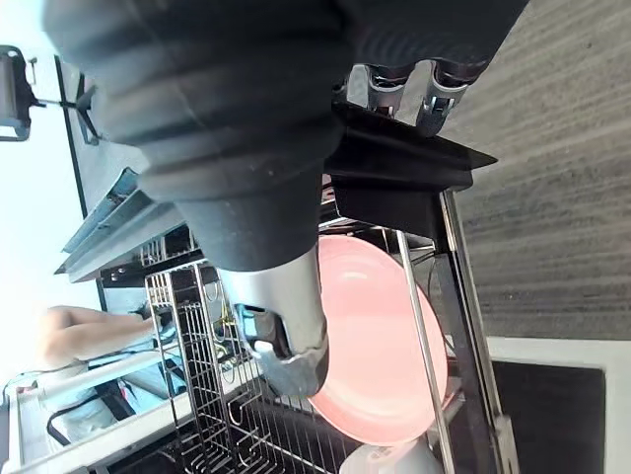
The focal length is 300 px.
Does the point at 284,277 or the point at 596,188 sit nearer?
the point at 284,277

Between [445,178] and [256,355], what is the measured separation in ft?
0.34

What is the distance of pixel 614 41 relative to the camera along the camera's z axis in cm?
45.1

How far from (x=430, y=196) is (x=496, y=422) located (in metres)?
0.14

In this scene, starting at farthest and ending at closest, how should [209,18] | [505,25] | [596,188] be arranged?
1. [596,188]
2. [505,25]
3. [209,18]

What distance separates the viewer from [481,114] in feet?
1.92

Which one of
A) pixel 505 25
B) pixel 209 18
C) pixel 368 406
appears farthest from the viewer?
pixel 368 406

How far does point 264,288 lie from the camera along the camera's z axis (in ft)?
0.24

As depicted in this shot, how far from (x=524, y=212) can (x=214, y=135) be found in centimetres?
67.2

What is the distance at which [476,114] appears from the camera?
591mm

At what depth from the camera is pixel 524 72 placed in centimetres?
53.3

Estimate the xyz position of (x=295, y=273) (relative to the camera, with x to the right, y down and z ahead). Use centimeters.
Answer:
(-0.3, 0.6, 7.1)

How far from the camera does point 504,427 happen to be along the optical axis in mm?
173

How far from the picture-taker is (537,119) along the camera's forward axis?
1.747 feet

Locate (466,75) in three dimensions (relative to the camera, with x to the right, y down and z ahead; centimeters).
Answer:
(5.1, -5.6, 9.7)

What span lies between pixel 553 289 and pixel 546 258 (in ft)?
0.20

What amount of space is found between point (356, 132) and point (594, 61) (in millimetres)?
648

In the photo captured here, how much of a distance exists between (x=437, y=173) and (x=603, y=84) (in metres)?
0.60

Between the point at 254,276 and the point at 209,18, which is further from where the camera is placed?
the point at 254,276

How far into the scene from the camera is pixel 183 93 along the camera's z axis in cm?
4.3

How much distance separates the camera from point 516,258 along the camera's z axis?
0.59 m

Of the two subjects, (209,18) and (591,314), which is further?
(591,314)

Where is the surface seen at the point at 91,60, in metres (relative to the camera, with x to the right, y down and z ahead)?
(-0.026, -0.023, 0.035)
